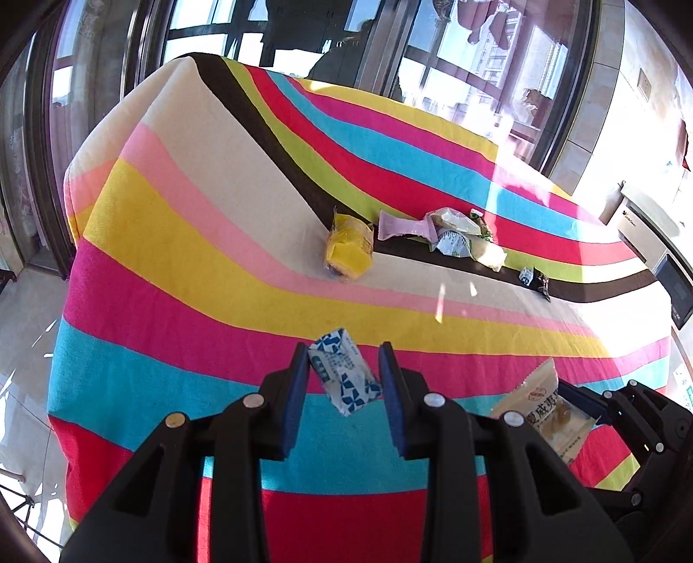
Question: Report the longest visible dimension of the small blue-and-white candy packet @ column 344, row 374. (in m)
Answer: Approximately 0.036 m.

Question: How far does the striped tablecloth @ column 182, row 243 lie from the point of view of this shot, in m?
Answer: About 0.143 m.

